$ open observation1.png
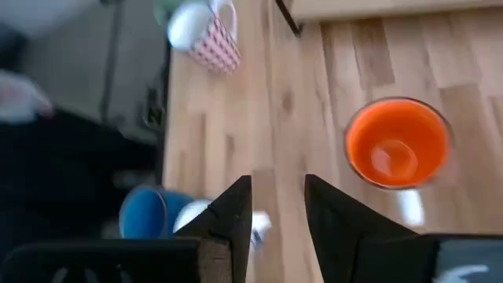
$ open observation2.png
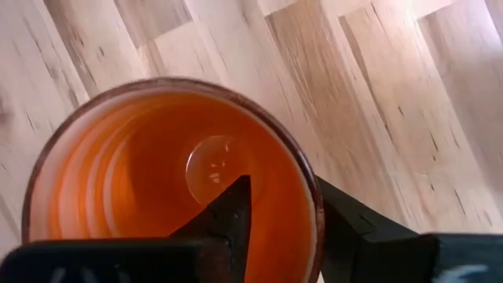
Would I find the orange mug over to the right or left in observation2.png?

left

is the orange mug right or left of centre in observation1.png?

right

